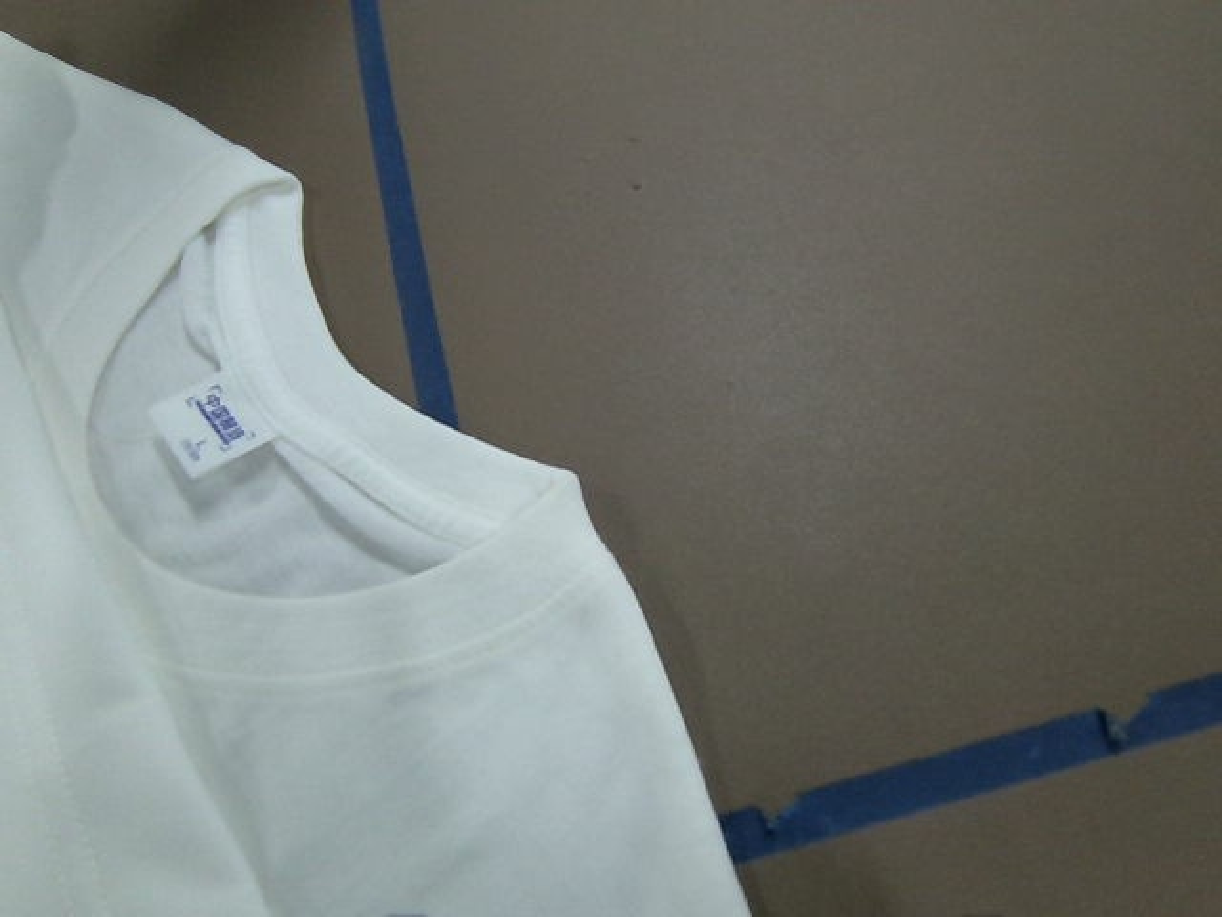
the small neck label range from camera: 0.245 m
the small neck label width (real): 0.025 m
